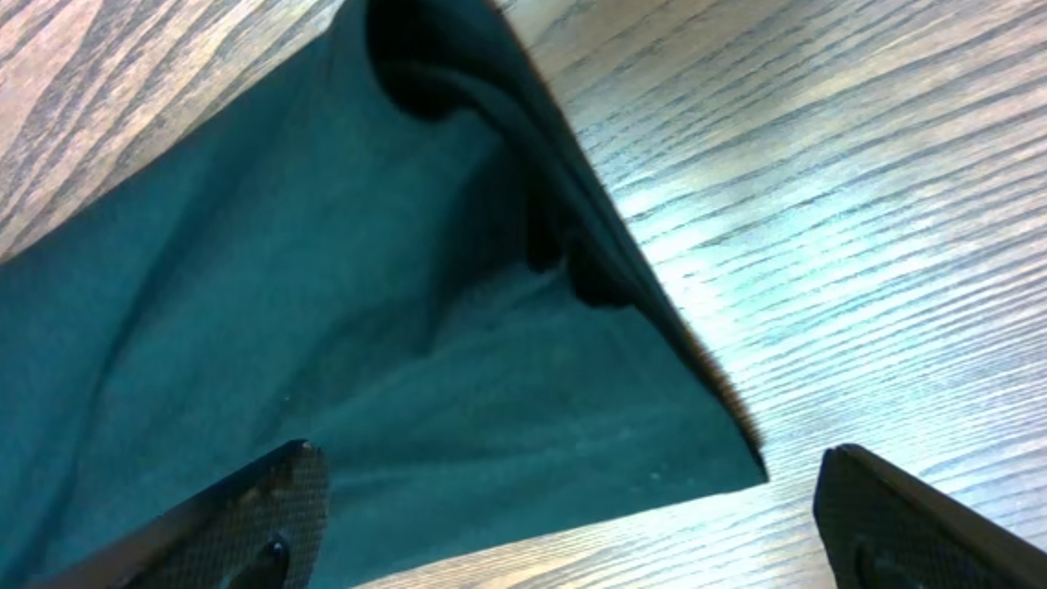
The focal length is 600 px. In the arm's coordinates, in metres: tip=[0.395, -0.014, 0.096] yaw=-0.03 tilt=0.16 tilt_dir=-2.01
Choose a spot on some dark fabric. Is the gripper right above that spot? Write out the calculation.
Dark fabric: at (361, 284)
Going straight down, the gripper lands at: (593, 190)
Gap right in the picture ≈ -0.069 m
Gap up in the picture ≈ -0.026 m
Picture right, in the arm's axes = (cos(yaw), sin(yaw)) = (cos(-0.03), sin(-0.03)) = (1.000, -0.030)
Picture up, in the arm's axes = (-sin(yaw), cos(yaw)) = (0.030, 1.000)
Move = gap right × picture right + gap up × picture up = -0.069 × (1.000, -0.030) + (-0.026) × (0.030, 1.000) = (-0.070, -0.024) m
Target = tip + move = (0.395, -0.014) + (-0.070, -0.024) = (0.325, -0.038) m
Distance to move = √((-0.070)² + (-0.024)²) = 0.074 m
Lined up (within 0.02 m)? 0.074 ≥ 0.02, so no
